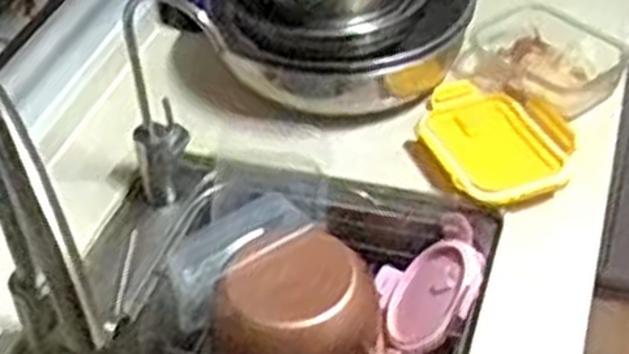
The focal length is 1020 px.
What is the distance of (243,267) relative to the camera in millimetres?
925

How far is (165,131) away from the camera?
1.03 meters

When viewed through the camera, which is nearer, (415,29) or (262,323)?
(262,323)

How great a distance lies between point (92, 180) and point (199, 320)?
189 millimetres

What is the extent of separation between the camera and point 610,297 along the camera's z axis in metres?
1.83

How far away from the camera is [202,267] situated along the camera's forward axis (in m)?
0.99

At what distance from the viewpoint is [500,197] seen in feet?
3.26

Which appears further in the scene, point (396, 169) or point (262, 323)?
point (396, 169)

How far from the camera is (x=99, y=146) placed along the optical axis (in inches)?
40.94

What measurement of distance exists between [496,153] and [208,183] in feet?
0.99

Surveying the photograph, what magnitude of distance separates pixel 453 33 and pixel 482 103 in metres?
0.09

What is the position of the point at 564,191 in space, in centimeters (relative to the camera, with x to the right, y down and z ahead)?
(24.9, 1.4, 101.1)

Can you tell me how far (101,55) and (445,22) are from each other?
0.34 metres

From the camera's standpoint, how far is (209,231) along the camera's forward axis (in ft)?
3.25

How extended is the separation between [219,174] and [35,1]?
1.044ft

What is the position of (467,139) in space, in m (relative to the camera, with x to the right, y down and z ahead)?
(0.161, -0.040, 1.066)

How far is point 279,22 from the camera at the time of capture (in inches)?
41.82

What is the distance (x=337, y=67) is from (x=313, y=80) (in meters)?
0.03

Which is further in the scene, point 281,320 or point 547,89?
point 547,89

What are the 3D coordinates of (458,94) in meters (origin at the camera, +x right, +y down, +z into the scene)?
(0.158, -0.090, 1.109)

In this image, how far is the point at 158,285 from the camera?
98.4 centimetres
